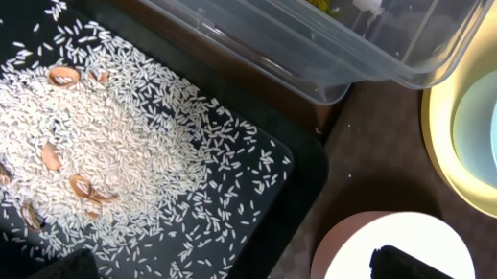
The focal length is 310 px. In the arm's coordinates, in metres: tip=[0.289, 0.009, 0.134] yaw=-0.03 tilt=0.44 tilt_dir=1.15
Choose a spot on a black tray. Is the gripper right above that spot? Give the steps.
Black tray: pixel (297, 186)
Where the gripper would land: (197, 188)
Gap right in the picture ~ 0.075 m
Gap up in the picture ~ 0.002 m
Picture right, in the arm's axes = (cos(yaw), sin(yaw)) = (cos(-0.03), sin(-0.03)) = (1.000, -0.030)
Picture up, in the arm's axes = (-sin(yaw), cos(yaw)) = (0.030, 1.000)
Move = gap right * picture right + gap up * picture up = 0.075 * (1.000, -0.030) + 0.002 * (0.030, 1.000) = (0.075, 0.000) m
New position = tip + move = (0.289, 0.009) + (0.075, 0.000) = (0.364, 0.009) m
Distance to move = sqrt(0.075**2 + 0.000**2) = 0.075 m
Lined up (within 0.02 m)? 0.075 >= 0.02, so no
